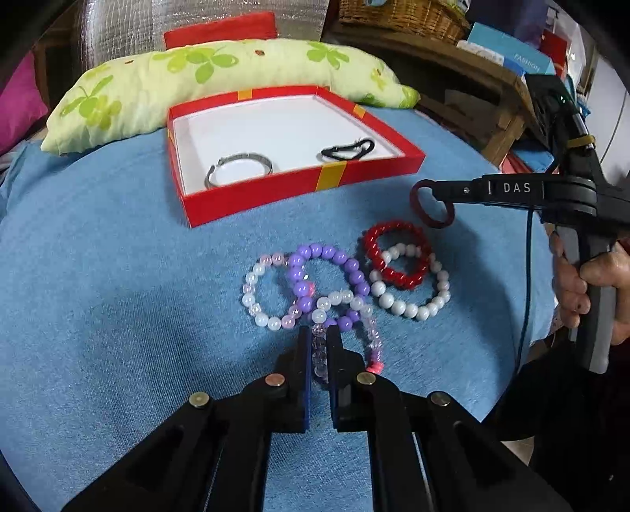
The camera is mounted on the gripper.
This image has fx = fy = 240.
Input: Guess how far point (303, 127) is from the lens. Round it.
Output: 28 cm
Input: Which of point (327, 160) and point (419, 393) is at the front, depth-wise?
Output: Point (419, 393)
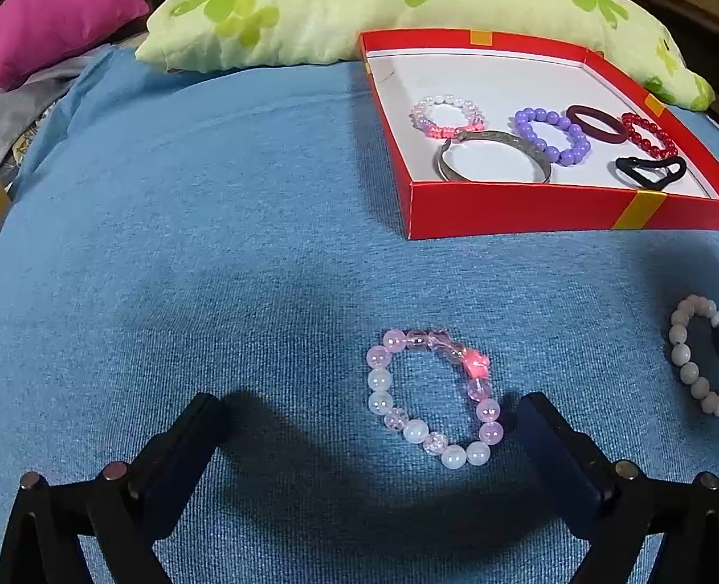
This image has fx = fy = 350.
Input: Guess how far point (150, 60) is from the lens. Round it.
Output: 27 cm
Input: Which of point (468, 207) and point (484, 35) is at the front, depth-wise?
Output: Point (468, 207)
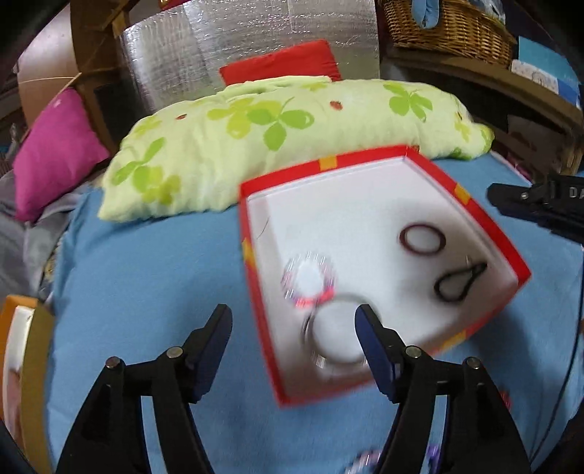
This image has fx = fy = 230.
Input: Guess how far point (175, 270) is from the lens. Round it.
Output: 25 cm
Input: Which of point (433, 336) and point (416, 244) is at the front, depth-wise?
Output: Point (433, 336)
